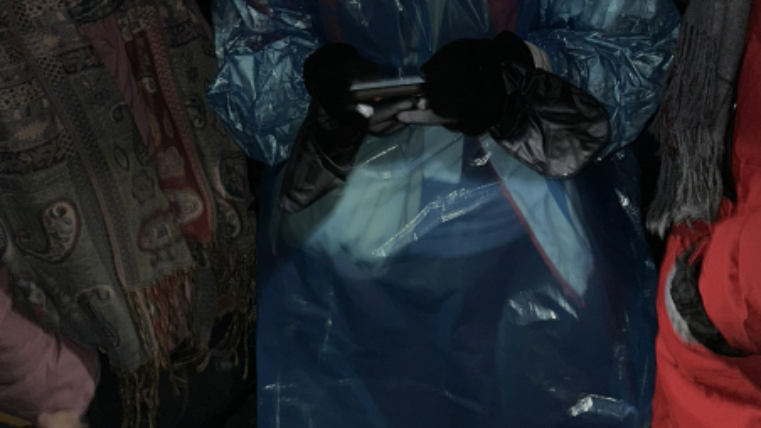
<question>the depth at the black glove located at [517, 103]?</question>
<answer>About 1.44m</answer>
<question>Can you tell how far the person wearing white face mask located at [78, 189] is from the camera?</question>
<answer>About 1.58m</answer>
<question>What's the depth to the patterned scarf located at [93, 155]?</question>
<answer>About 1.59m</answer>
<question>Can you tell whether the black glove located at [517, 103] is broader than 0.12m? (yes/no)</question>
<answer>No</answer>
